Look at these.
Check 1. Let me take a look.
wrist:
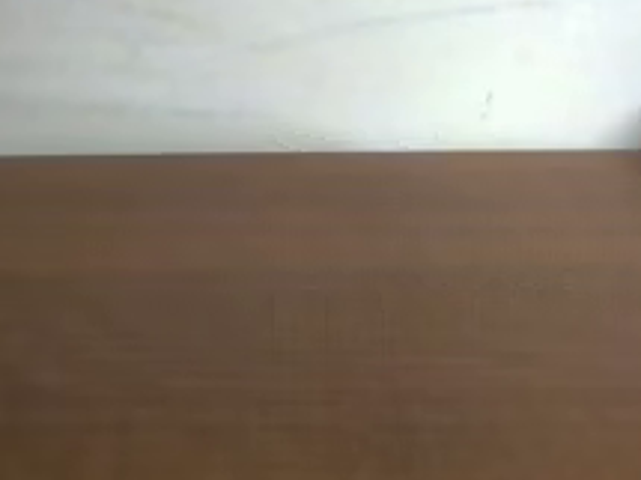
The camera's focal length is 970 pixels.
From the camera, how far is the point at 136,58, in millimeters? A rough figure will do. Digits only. 609
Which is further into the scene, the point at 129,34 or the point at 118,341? point at 129,34
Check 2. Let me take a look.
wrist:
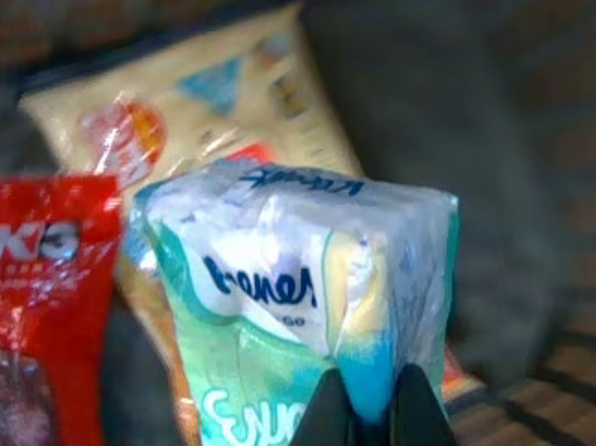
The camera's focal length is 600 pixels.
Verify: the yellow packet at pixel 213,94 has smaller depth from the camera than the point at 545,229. Yes
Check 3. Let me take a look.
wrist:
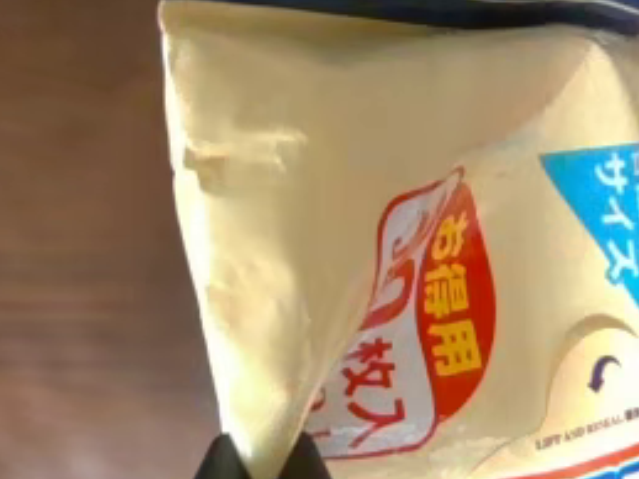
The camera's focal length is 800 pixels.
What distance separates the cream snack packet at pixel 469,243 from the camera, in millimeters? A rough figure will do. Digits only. 105
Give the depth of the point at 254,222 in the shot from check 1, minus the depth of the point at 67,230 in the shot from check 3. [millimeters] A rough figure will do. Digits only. 269
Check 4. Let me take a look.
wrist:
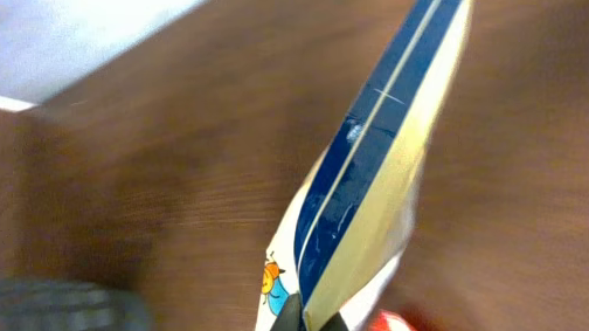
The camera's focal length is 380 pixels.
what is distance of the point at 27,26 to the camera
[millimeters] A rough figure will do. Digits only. 488
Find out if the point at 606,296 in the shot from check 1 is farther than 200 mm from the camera Yes
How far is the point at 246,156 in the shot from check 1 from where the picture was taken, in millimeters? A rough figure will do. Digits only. 626
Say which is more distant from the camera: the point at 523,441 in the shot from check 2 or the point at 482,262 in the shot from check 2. point at 482,262 in the shot from check 2
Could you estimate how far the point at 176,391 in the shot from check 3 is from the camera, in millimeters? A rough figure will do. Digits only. 260
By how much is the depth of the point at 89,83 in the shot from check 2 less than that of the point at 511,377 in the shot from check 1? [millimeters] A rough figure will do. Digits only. 138
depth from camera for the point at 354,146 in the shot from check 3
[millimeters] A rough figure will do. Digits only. 97
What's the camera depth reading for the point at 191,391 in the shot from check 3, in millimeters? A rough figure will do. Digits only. 257
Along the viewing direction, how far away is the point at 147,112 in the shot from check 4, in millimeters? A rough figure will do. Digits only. 479
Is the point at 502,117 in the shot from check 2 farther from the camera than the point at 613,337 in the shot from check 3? Yes
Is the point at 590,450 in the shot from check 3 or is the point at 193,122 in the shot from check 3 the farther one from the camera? point at 590,450 in the shot from check 3
